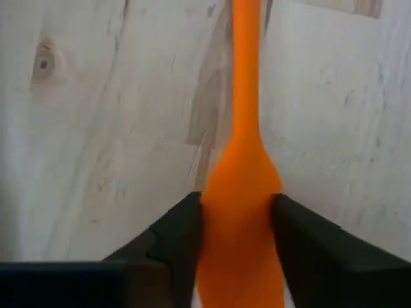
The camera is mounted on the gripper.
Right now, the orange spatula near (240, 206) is 0.4 inches from the gripper tips.
